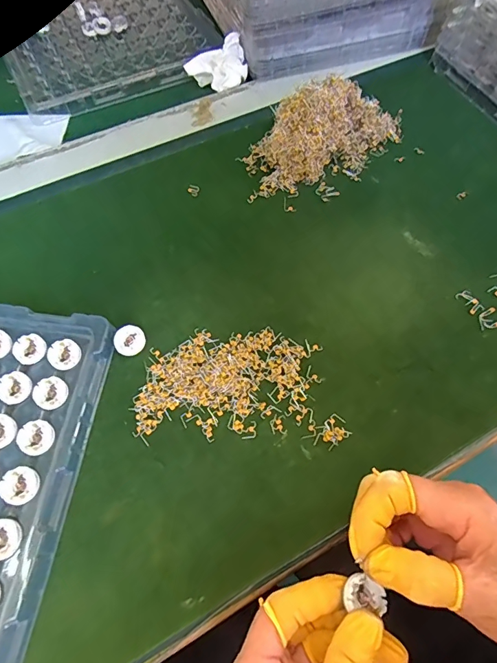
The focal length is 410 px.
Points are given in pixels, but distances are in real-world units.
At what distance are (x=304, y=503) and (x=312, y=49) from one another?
18.84 inches

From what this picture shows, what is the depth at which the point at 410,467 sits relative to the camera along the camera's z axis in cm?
29.3

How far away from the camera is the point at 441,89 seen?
47.7 cm

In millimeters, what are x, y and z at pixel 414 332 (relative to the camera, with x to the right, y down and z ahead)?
(137, 1, 340)

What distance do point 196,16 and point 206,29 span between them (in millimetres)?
35

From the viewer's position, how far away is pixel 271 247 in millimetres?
373

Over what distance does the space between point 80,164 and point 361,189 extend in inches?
11.27

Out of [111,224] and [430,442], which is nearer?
[430,442]

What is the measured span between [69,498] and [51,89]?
459 mm

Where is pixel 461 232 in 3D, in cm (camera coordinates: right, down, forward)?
(19.8, -9.2, 38.1)

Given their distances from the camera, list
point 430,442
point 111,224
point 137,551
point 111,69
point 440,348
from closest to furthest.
point 137,551 → point 430,442 → point 440,348 → point 111,224 → point 111,69

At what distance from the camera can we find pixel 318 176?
1.334ft

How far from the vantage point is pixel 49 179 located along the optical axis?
1.337ft

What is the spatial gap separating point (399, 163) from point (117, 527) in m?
0.411

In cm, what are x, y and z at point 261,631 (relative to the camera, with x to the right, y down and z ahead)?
(0.7, 15.2, 21.3)

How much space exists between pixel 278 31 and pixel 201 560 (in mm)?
506

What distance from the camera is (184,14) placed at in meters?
0.556

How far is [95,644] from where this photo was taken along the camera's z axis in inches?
9.64

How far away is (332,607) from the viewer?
0.719 feet

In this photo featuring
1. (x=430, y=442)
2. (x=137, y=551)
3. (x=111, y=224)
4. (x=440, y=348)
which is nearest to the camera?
(x=137, y=551)

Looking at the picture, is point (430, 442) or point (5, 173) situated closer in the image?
point (430, 442)

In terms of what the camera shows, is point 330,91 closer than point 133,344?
No

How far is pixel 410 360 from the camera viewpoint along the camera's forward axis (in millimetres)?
329
